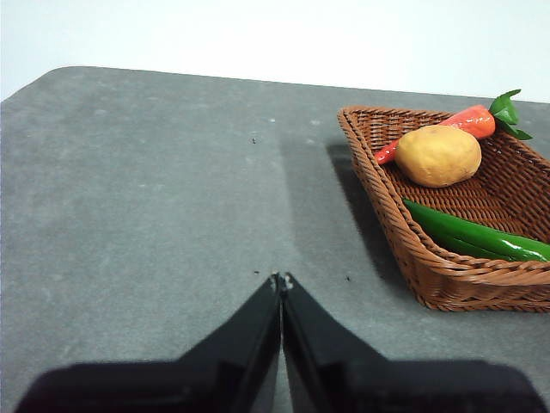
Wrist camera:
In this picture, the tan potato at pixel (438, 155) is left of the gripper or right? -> right
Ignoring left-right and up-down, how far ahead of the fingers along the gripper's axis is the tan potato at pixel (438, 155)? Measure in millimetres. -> 270
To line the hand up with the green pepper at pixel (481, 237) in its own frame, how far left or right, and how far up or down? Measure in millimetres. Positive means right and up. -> [+156, -58]
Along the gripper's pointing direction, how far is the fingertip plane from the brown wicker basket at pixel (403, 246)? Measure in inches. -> 5.0
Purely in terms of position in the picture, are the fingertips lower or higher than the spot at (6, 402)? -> higher
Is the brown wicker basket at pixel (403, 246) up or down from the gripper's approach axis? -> down
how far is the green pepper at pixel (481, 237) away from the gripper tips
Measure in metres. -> 0.234
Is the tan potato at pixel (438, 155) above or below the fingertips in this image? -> above
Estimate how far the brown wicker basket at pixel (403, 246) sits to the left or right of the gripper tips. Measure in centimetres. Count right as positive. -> +8.3
